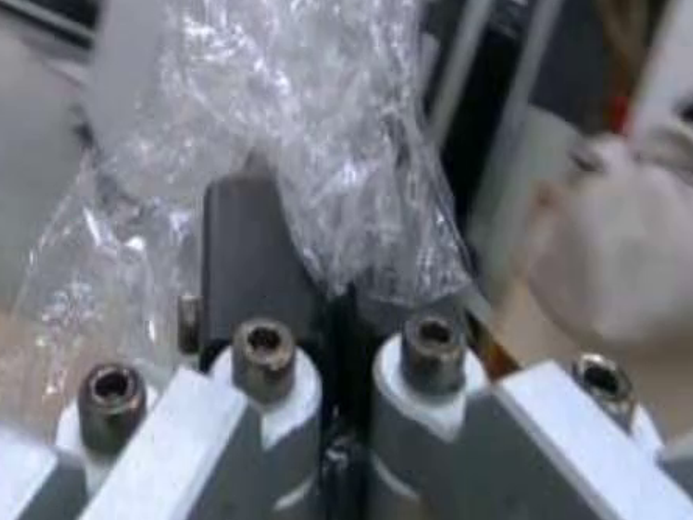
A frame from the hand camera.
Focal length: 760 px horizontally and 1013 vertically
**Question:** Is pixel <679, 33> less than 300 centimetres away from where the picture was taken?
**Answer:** Yes.

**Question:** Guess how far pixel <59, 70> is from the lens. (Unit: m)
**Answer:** 2.342 metres.

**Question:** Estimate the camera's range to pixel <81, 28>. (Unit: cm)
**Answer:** 280.7 centimetres.

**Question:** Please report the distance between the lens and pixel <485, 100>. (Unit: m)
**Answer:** 2.287 metres.

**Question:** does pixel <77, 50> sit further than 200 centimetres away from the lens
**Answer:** Yes.

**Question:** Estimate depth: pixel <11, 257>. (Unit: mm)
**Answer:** 1235 millimetres.

